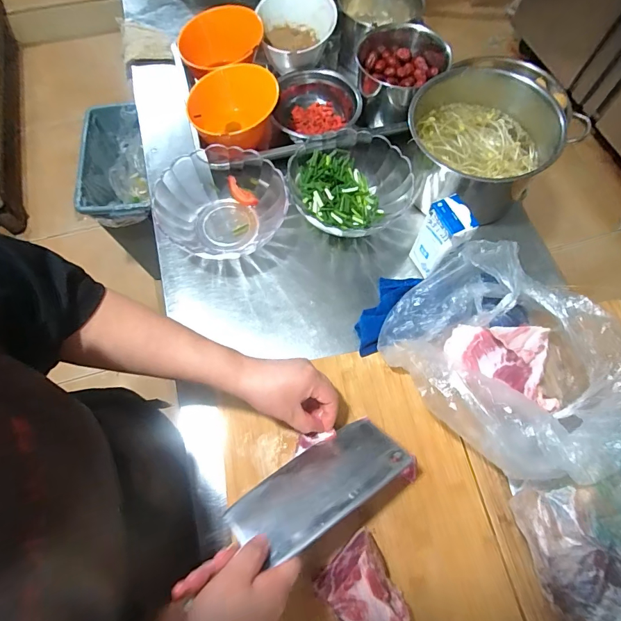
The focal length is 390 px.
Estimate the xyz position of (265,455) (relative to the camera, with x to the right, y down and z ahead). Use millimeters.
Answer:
(-56, 180, 485)

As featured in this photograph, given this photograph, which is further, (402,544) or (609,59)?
(609,59)

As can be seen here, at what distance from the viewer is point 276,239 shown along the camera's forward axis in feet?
2.080

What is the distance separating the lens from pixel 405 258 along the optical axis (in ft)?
2.086

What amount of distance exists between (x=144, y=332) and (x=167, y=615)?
0.235 m

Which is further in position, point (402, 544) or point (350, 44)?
point (350, 44)

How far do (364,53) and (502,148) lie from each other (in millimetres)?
321

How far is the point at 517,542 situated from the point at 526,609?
0.063 m

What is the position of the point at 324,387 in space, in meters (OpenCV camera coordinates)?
(0.016, 0.086, 0.437)

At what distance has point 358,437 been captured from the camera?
45.6cm

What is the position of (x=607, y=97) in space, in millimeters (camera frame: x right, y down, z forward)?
(1532, -1099, 2003)

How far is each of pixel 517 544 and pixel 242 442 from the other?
13.58 inches

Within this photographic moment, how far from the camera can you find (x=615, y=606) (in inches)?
14.79

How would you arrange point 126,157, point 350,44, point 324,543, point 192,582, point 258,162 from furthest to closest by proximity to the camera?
point 126,157 → point 350,44 → point 258,162 → point 324,543 → point 192,582

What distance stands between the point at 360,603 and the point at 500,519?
0.205 m

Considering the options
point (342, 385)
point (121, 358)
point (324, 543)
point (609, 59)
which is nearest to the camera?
point (121, 358)

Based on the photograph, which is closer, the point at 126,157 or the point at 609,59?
the point at 126,157

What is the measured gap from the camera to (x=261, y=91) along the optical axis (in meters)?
0.682

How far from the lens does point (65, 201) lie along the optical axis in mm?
1816

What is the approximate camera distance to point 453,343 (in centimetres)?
50.2

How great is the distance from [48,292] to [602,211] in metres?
2.358

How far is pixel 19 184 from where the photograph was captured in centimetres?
160.6

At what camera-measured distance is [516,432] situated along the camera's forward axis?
40.3 cm
